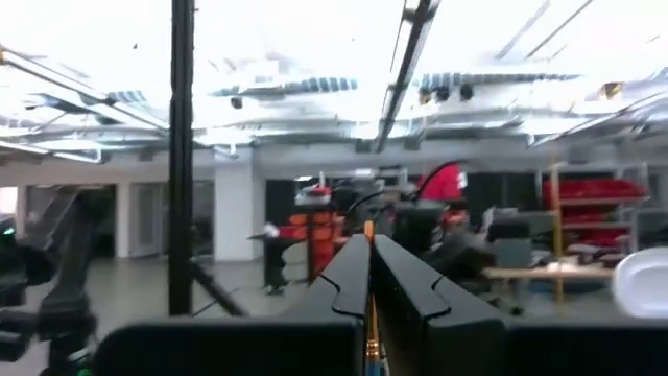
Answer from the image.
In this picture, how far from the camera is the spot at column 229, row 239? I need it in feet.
15.2
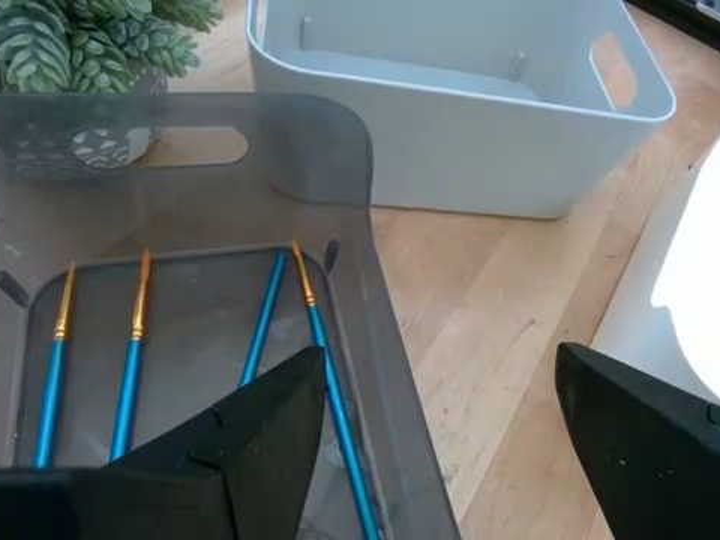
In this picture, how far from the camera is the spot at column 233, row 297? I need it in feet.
0.7
